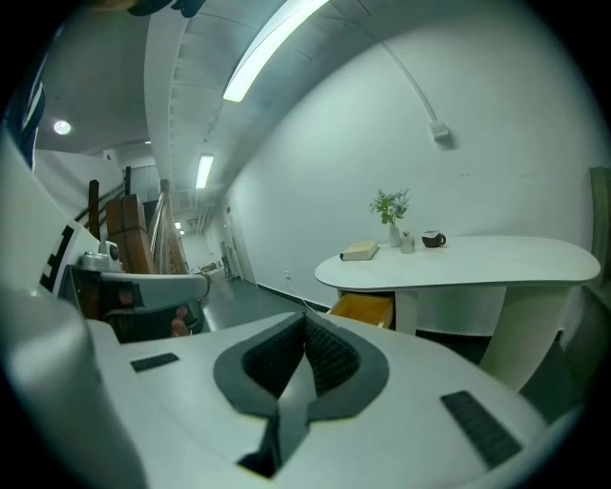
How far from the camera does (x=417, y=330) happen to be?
0.797 meters

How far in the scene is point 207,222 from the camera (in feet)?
14.170

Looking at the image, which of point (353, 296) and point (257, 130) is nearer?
point (353, 296)

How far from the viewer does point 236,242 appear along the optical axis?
311.3cm

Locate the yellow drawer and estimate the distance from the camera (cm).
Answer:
(366,308), 58.1 cm

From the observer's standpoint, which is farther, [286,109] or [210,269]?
[210,269]

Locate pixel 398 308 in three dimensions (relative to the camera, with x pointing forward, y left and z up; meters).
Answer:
(0.467, -0.355, -0.249)

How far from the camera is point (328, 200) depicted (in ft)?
3.723

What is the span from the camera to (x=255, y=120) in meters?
1.554

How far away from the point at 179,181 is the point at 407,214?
367.4 centimetres

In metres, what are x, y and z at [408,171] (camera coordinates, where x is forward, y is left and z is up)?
(0.687, -0.600, 0.417)

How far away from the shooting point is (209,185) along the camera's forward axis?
262.2cm

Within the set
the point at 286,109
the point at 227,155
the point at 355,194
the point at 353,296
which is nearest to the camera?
the point at 353,296

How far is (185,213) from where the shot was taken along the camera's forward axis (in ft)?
11.393

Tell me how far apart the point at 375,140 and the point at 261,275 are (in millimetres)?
2469

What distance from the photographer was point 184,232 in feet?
12.967

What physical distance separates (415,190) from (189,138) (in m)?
2.633

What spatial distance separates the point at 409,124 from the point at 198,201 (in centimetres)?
429.2
